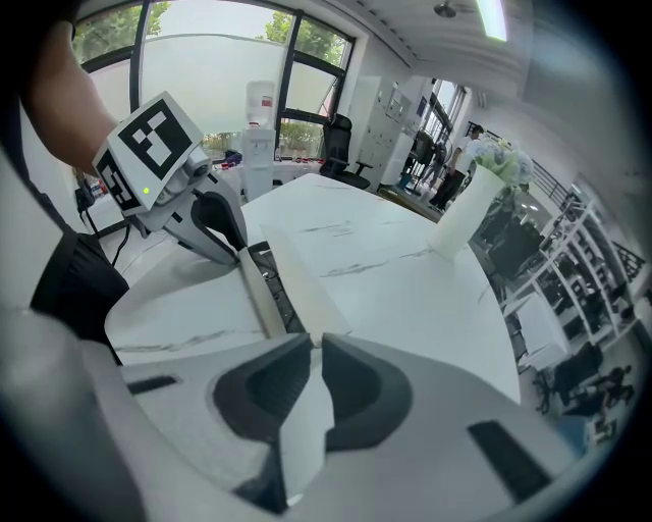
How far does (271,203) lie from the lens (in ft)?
1.134

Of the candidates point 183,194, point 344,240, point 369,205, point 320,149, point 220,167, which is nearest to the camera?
point 183,194

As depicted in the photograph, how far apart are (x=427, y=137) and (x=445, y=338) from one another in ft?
14.536

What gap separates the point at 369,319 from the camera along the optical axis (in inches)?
7.37

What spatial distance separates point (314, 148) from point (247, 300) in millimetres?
2939

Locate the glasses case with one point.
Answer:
(294, 281)

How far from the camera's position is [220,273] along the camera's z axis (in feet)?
0.624

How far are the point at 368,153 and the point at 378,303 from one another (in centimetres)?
258.4

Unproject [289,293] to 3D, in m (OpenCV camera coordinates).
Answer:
(-0.032, 0.038, 0.170)

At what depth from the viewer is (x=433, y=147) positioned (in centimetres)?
270.5

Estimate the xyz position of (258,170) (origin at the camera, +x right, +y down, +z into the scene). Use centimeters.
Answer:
(-67.3, -100.3, 151.7)

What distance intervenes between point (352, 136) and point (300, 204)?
7.621 feet

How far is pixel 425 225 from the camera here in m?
0.456

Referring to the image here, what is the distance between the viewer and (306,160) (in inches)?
78.46

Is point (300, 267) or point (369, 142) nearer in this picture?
point (300, 267)

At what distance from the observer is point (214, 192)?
0.158 metres

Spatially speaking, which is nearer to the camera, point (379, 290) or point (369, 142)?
point (379, 290)

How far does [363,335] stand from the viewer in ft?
0.558
